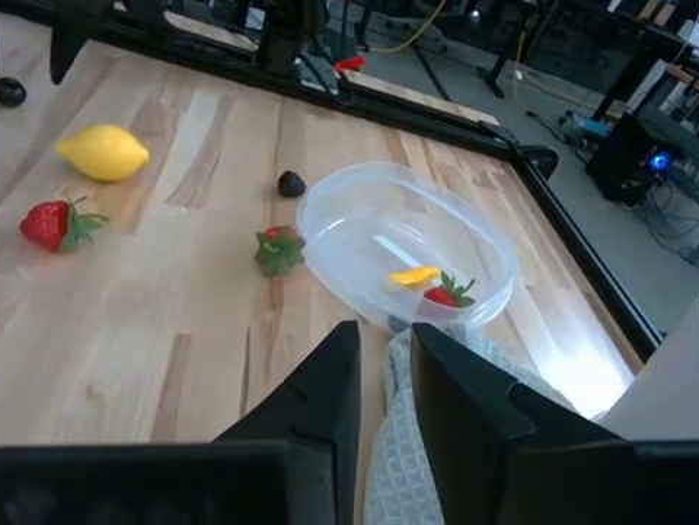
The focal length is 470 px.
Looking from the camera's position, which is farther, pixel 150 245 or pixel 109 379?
pixel 150 245

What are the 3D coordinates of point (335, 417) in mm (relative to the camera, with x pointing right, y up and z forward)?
(-2, -21, 64)

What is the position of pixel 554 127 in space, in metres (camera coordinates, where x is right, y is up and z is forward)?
(1.699, 1.118, 3.917)

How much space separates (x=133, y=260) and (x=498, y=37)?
4.821 m

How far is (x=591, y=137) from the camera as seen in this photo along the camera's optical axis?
379.3cm

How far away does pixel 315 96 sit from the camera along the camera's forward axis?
2.011 feet

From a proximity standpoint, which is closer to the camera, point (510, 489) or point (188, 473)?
point (188, 473)

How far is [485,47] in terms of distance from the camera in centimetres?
445.3

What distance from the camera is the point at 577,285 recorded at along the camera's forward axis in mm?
497

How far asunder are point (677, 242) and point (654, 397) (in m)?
3.436

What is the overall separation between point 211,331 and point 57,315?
0.086 metres

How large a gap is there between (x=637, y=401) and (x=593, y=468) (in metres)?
0.243

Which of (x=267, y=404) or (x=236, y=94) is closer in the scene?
(x=267, y=404)

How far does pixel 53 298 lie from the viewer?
0.279m

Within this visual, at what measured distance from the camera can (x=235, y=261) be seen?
35.2 cm

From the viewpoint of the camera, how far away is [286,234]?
1.134 ft

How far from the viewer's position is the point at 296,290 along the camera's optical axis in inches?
13.83

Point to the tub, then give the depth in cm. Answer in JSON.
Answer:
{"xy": [472, 250], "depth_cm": 44.3}
